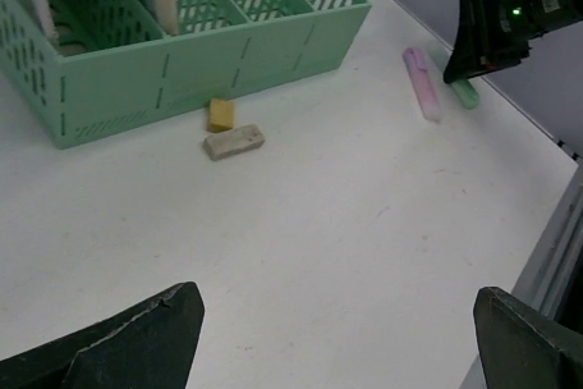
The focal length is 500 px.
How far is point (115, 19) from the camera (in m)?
0.407
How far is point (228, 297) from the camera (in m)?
0.385
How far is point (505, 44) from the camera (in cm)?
58.1
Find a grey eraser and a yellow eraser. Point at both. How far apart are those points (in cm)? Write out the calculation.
Grey eraser: at (239, 140), depth ≈ 45.5 cm
Yellow eraser: at (223, 110), depth ≈ 46.2 cm
Gap in the image plane ≈ 3.3 cm
Depth gap = 46.2 - 45.5 = 0.7 cm
Straight-line distance = sqrt(gap in the image plane^2 + depth gap^2) = sqrt(3.3^2 + 0.7^2) = 3.4 cm
